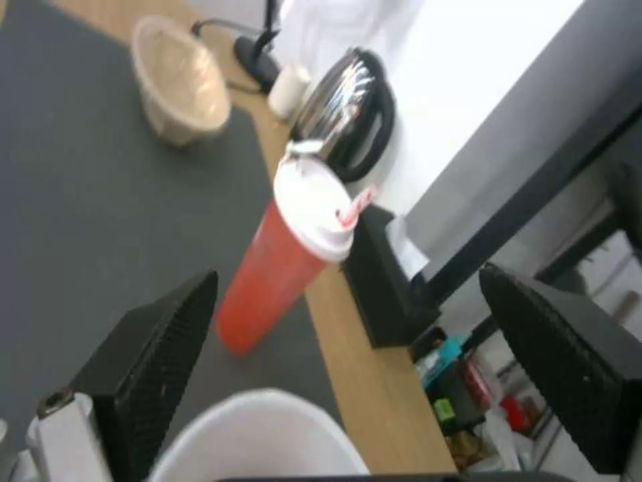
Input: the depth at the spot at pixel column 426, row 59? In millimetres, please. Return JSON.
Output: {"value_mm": 717}
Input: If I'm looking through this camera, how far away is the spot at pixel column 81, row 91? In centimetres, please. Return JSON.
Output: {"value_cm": 43}
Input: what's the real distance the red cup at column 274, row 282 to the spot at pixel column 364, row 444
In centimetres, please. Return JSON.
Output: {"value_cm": 26}
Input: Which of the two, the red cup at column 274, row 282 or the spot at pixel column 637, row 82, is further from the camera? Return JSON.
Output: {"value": "spot at pixel column 637, row 82"}
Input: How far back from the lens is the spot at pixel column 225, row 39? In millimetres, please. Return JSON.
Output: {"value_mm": 844}
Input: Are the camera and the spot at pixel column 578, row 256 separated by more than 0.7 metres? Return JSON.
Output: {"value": true}
